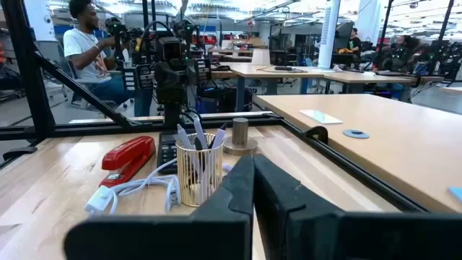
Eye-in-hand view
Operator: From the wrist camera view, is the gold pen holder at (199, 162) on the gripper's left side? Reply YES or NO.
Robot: YES
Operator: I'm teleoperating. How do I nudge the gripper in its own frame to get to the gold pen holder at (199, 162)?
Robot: 2.4 in left, 4.9 in down and 9.3 in forward
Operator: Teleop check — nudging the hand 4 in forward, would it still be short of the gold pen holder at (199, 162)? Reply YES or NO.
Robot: YES
